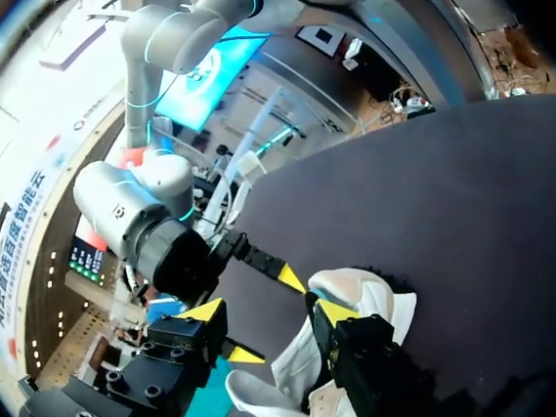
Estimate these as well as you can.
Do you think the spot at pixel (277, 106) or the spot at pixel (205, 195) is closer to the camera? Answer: The spot at pixel (277, 106)
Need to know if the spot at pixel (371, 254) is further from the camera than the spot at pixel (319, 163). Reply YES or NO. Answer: NO
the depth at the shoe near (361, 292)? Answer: 15.5 cm
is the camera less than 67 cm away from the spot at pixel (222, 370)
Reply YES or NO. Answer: YES
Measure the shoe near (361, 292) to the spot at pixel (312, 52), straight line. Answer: 192.7 cm
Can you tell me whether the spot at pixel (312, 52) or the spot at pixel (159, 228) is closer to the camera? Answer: The spot at pixel (159, 228)
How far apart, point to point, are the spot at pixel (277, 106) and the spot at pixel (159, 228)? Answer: 318.9 cm
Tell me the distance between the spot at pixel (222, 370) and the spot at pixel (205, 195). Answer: 323.7 cm
